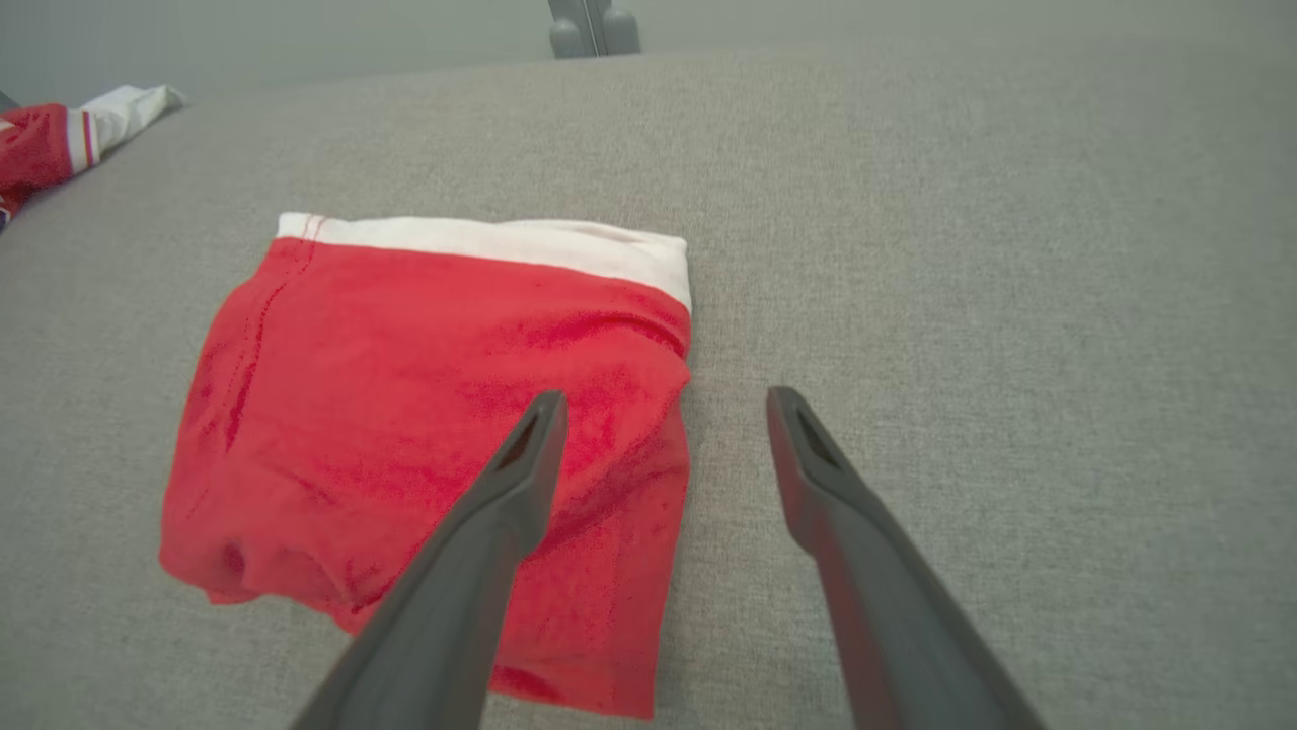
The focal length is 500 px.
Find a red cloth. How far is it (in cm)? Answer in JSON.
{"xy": [404, 405], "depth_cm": 15.7}
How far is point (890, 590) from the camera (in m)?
0.06
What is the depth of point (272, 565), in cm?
13.1
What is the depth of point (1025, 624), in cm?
14.7
